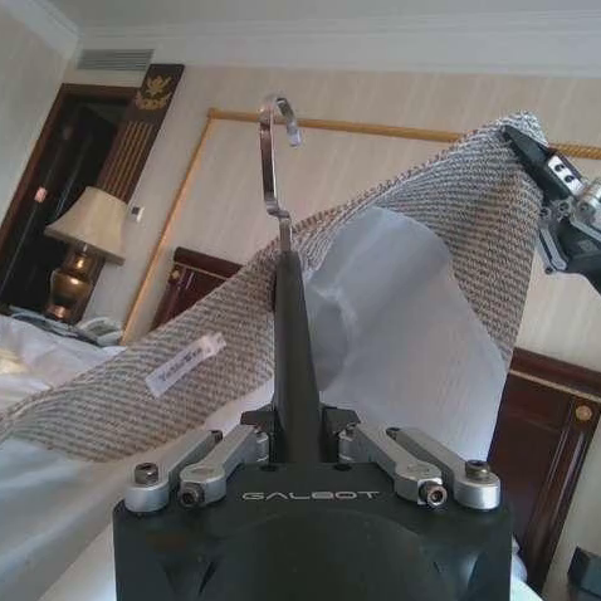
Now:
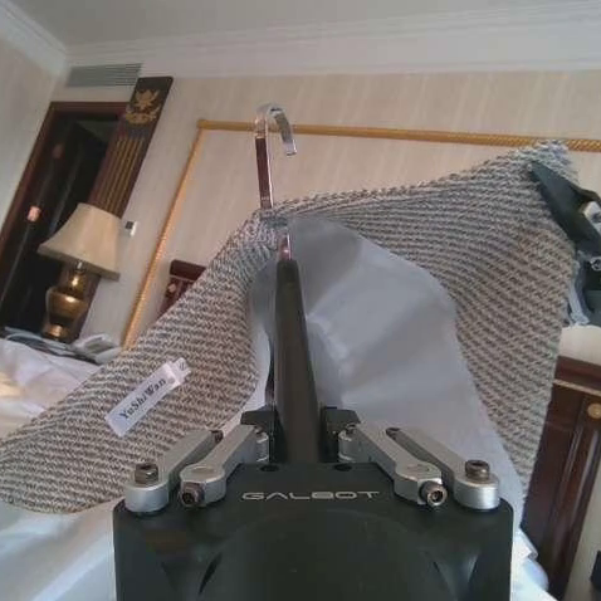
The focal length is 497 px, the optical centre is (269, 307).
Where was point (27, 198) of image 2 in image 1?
[34, 179]
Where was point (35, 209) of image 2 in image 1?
[42, 190]
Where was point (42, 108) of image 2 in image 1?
[53, 89]
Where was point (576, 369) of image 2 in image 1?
[566, 371]
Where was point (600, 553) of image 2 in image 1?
[578, 550]
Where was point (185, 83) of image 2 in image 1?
[196, 71]
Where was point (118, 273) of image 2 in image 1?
[123, 257]
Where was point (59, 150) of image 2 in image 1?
[68, 132]
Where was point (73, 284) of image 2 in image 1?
[78, 267]
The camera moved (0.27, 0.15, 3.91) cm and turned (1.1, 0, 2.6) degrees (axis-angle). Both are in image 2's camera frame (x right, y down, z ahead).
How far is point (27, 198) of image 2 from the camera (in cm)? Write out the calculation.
In image 1: (34, 179)
Lens distortion: small
Without the rotation = (34, 179) rotated by (-1.1, 0, -2.6) degrees = (30, 200)
Disparity in x = 30 − 27 = 3 px, too small to triangulate
Depth by eye ≈ 351.7 cm
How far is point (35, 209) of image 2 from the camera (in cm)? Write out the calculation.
In image 1: (42, 190)
Lens distortion: small
Without the rotation = (42, 190) rotated by (-1.1, 0, -2.6) degrees = (38, 210)
Disparity in x = 38 − 35 = 3 px, too small to triangulate
Depth by eye ≈ 356.9 cm
